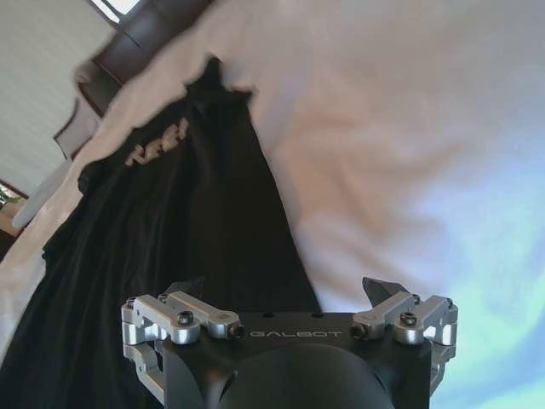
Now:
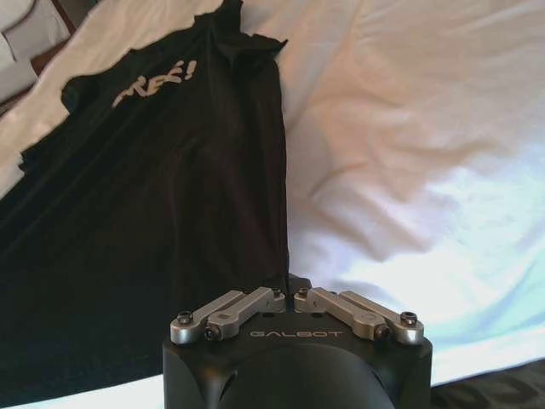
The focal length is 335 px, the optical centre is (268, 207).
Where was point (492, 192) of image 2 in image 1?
[477, 202]
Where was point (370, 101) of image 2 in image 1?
[334, 129]
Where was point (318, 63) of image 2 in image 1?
[287, 102]
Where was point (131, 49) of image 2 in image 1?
[134, 129]
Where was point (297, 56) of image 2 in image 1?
[267, 100]
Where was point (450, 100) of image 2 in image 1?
[413, 109]
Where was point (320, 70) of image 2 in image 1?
[289, 108]
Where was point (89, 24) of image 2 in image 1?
[111, 113]
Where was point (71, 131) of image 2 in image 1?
[82, 215]
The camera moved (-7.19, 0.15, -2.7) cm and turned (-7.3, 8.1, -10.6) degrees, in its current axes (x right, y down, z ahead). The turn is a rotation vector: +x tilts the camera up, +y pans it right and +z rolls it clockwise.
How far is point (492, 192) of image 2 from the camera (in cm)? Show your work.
Match in image 1: (477, 202)
Lens distortion: small
With the camera's turn undone = (477, 202) rotated by (7.3, -8.1, 10.6) degrees = (418, 193)
Shift in x = 418 - 492 = -74 px
Pixels from centre = 418 - 268 = 150 px
Depth = (focal length * move right - pixels from centre * move ahead) / shift = (335 * (-7.19) - 150 * (-2.7)) / (-74) = (-2408.65 - (-405)) / (-74) = -2003.65 / (-74) = 27.1 cm
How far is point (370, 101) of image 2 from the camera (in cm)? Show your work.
Match in image 1: (334, 129)
Lens distortion: small
With the camera's turn undone = (334, 129) rotated by (7.3, -8.1, 10.6) degrees = (305, 94)
Shift in x = 305 - 370 = -65 px
Pixels from centre = 305 - 268 = 37 px
Depth = (focal length * move right - pixels from centre * move ahead) / shift = (335 * (-7.19) - 37 * (-2.7)) / (-65) = (-2408.65 - (-99.9)) / (-65) = -2308.75 / (-65) = 35.5 cm
